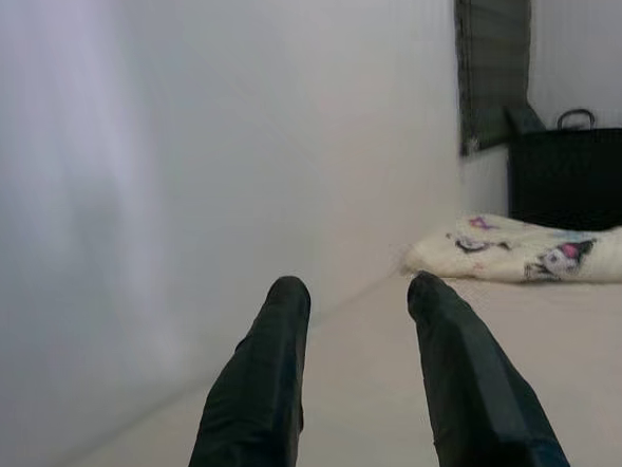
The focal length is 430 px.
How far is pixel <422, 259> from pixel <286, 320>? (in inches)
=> The distance is about 53in.
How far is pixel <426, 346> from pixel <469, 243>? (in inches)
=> The distance is about 58in.
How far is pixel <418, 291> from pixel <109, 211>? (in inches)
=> The distance is about 31in.
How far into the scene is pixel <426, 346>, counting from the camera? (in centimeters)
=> Roughly 9cm from the viewpoint.
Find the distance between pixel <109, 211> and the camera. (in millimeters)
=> Estimated at 781mm.
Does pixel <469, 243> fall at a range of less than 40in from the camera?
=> nope
